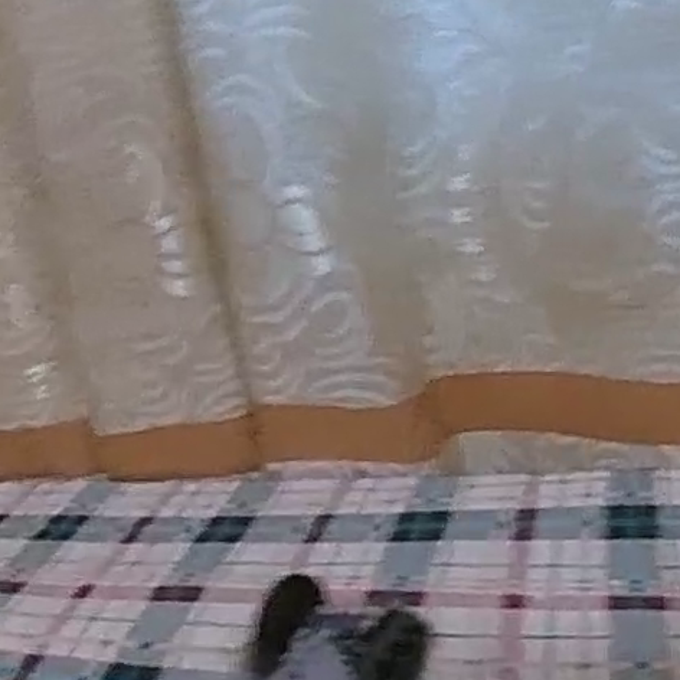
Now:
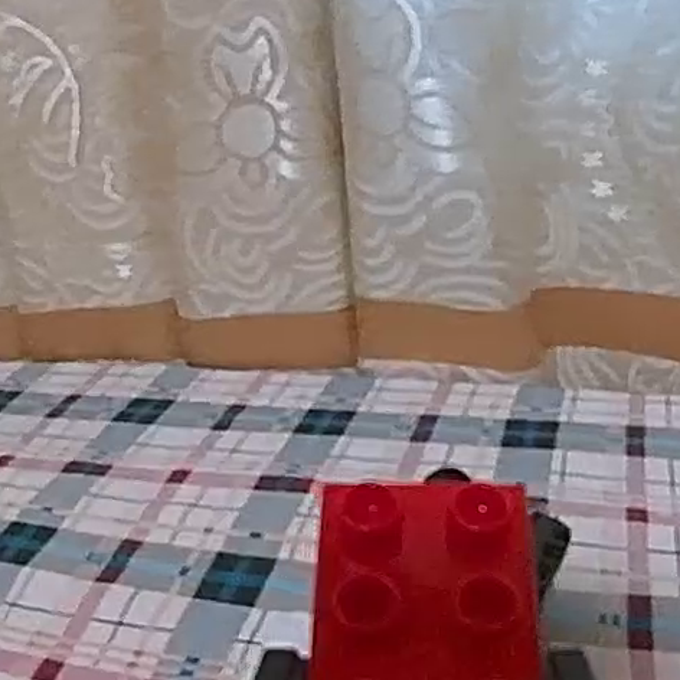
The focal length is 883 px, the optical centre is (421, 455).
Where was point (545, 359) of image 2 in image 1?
[446, 447]
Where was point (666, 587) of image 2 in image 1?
[534, 673]
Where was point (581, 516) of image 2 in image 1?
[455, 607]
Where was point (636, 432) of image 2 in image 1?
[526, 515]
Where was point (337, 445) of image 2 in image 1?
[232, 552]
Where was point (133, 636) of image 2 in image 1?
out of view
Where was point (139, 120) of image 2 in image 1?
[35, 248]
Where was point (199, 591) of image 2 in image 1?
out of view
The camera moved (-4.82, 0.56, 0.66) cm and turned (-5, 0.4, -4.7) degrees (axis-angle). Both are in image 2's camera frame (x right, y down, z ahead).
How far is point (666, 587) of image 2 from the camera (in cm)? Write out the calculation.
Match in image 1: (534, 673)
Lens distortion: too large to triangulate
Estimated depth ≈ 26.8 cm
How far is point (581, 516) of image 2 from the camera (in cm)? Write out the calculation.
Match in image 1: (455, 607)
Lens distortion: small
With the camera's turn undone = (455, 607) rotated by (5, -0.4, 4.7) degrees = (439, 531)
Parallax in x = 439 - 581 = -142 px
Pixels from centre = 439 - 421 = 18 px
Depth = (focal length · move right - pixels from centre · move ahead) / parallax = (883 · (-4.82) - 18 · 0.66) / (-142) = (-4256.06 - 11.88) / (-142) = -4267.94 / (-142) = 30.1 cm
